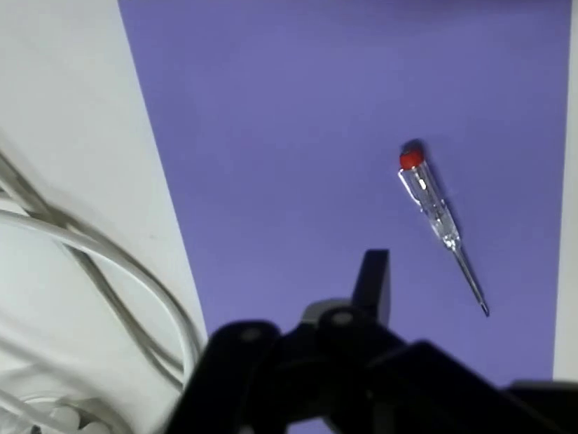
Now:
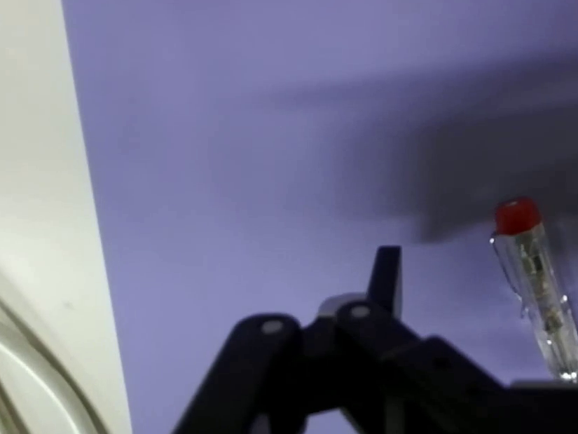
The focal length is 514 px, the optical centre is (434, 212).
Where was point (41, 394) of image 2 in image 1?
[136, 291]
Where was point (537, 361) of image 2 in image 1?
[433, 237]
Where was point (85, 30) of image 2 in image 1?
[147, 70]
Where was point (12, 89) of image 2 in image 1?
[103, 107]
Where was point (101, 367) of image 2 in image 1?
[174, 269]
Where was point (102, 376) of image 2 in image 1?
[175, 275]
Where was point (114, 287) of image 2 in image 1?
[178, 220]
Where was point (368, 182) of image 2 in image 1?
[325, 145]
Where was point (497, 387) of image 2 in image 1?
on the gripper
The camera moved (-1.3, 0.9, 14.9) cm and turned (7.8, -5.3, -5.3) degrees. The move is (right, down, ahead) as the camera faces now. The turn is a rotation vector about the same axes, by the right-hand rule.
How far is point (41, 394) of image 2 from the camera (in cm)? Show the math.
Match in image 1: (136, 291)
Lens distortion: small
With the camera's turn undone = (136, 291) rotated by (-7.8, 5.3, 5.3) degrees = (181, 333)
Shift in x = 181 - 41 = 140 px
Pixels from centre = 181 - 434 = -253 px
Depth = (focal length · move right - pixels from centre · move ahead) / shift = (514 · (-1.3) - (-253) · 14.9) / 140 = (-668.2 - (-3769.7)) / 140 = 3101.5 / 140 = 22.2 cm
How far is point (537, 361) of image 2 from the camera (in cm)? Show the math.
Match in image 1: (433, 237)
Lens distortion: small
With the camera's turn undone = (433, 237) rotated by (-7.8, 5.3, 5.3) degrees = (475, 310)
Shift in x = 475 - 537 = -62 px
Pixels from centre = 475 - 434 = 41 px
Depth = (focal length · move right - pixels from centre · move ahead) / shift = (514 · (-1.3) - 41 · 14.9) / (-62) = (-668.2 - 610.9) / (-62) = -1279.1 / (-62) = 20.6 cm
